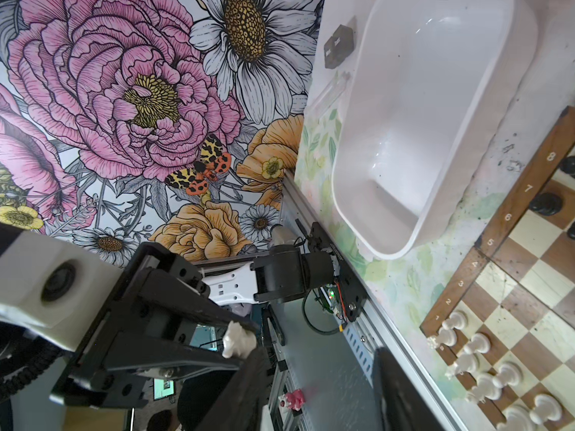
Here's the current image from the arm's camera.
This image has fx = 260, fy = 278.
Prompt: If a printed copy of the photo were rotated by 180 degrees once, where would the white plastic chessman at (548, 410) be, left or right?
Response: Left.

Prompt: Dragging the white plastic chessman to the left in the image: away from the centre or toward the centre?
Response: Toward the centre.

